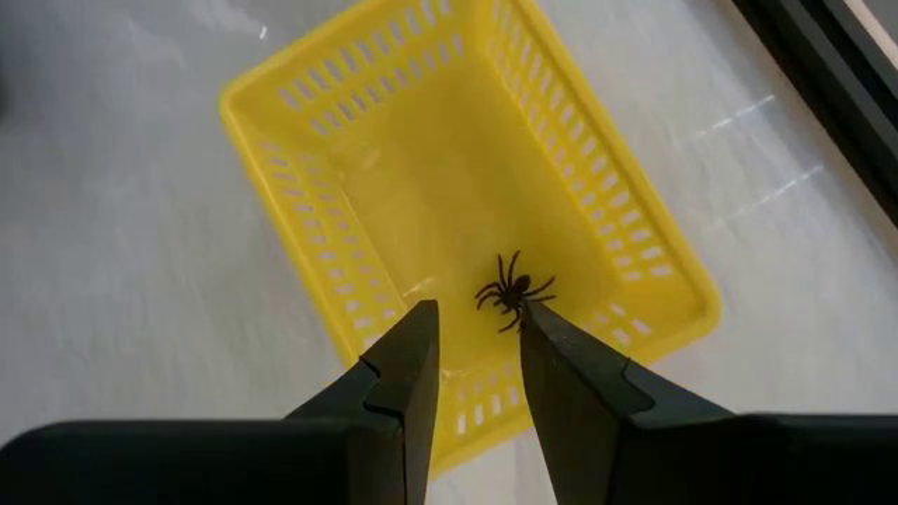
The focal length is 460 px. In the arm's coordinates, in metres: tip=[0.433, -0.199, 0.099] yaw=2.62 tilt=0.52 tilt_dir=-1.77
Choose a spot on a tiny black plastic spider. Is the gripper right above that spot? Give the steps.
Tiny black plastic spider: pixel (510, 289)
Going straight down, the gripper lands at: (509, 320)
Offset right in the picture ≈ 0.001 m
Offset up in the picture ≈ 0.013 m
Picture right, in the arm's axes = (cos(yaw), sin(yaw)) = (cos(2.62), sin(2.62)) = (-0.867, 0.498)
Picture up, in the arm's axes = (-sin(yaw), cos(yaw)) = (-0.498, -0.867)
Move = offset right × picture right + offset up × picture up = 0.001 × (-0.867, 0.498) + 0.013 × (-0.498, -0.867) = (-0.007, -0.011) m
New position = tip + move = (0.433, -0.199) + (-0.007, -0.011) = (0.426, -0.210) m
Length of the move = √((-0.007)² + (-0.011)²) = 0.013 m
Lined up (within 0.02 m)? 0.013 < 0.02, so yes
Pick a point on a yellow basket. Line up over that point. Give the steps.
Yellow basket: pixel (431, 147)
Going straight down, the gripper lands at: (509, 320)
Offset right in the picture ≈ -0.034 m
Offset up in the picture ≈ 0.076 m
Picture right, in the arm's axes = (cos(yaw), sin(yaw)) = (cos(2.62), sin(2.62)) = (-0.867, 0.498)
Picture up, in the arm's axes = (-sin(yaw), cos(yaw)) = (-0.498, -0.867)
Move = offset right × picture right + offset up × picture up = -0.034 × (-0.867, 0.498) + 0.076 × (-0.498, -0.867) = (-0.008, -0.083) m
New position = tip + move = (0.433, -0.199) + (-0.008, -0.083) = (0.425, -0.282) m
Length of the move = √((-0.008)² + (-0.083)²) = 0.083 m
Lined up before the move (within 0.02 m)? 0.083 ≥ 0.02, so no
